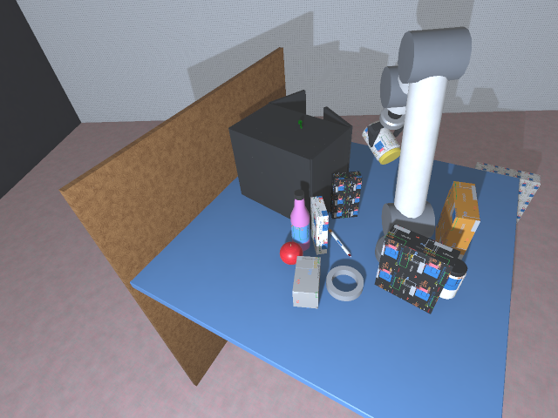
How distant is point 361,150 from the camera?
1494 mm

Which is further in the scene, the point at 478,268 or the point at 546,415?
the point at 546,415

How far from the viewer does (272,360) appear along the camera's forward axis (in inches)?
32.82

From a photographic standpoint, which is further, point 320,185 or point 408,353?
point 320,185

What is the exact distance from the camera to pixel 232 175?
1.380 meters

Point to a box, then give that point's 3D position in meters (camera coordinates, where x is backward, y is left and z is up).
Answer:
[319, 225], at (-0.978, -0.121, -0.048)

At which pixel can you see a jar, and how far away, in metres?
(384, 145), 1.098 metres

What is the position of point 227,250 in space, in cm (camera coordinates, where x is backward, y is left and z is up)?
(-111.4, 17.4, -14.1)

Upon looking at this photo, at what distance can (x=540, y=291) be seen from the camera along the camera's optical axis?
190.1cm

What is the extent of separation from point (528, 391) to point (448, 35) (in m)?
1.704

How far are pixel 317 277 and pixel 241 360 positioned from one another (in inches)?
42.04

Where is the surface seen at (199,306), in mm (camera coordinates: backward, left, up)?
(-965, 236, -287)

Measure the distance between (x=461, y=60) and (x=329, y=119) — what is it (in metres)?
0.546

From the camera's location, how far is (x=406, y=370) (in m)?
0.794

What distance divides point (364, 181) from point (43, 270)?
7.511 ft

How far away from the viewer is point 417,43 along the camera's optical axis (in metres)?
0.666

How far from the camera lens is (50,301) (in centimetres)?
209.6

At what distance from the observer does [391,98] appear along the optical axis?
2.761ft

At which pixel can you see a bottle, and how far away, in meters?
(300, 221), 0.993 meters

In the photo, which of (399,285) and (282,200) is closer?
(399,285)
